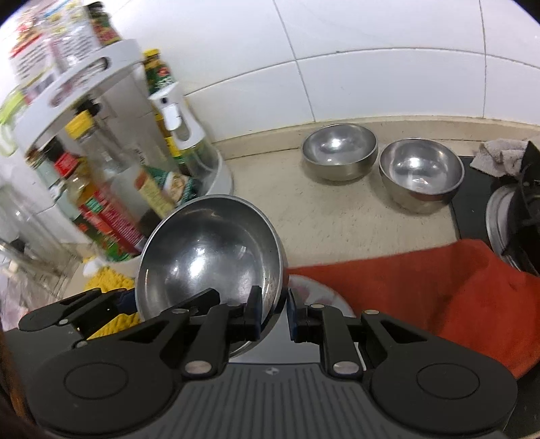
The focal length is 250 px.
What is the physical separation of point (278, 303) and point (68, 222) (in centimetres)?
52.0

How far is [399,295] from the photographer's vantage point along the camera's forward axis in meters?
0.227

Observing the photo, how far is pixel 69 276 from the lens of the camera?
0.470 meters

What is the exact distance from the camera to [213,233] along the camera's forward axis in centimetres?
17.7

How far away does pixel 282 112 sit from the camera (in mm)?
421

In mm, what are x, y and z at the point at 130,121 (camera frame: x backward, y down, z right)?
(-487, -270, -340)

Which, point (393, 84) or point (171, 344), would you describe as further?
point (393, 84)

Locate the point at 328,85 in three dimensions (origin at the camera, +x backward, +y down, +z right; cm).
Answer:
(-35.7, -24.8, 9.2)

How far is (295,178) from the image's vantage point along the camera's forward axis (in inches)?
16.02

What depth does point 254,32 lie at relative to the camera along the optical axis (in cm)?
30.4

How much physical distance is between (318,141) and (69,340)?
39.5 cm

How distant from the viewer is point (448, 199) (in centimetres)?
23.5

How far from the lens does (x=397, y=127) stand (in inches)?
14.43

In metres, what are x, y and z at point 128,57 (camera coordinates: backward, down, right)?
(-0.223, -0.227, -0.185)

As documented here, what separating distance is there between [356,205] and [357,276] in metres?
0.113

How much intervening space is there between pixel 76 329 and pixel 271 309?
123 millimetres

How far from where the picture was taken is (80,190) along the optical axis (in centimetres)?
26.0

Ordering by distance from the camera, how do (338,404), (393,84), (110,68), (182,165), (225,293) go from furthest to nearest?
(182,165) > (393,84) > (110,68) > (225,293) > (338,404)

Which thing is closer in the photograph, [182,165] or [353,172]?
[353,172]

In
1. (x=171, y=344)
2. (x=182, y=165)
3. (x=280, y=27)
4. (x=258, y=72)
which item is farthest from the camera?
(x=182, y=165)

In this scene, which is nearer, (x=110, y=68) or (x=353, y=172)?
(x=110, y=68)

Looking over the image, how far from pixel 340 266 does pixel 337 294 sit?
5.1 cm

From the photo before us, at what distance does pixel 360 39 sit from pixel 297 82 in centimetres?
13.4
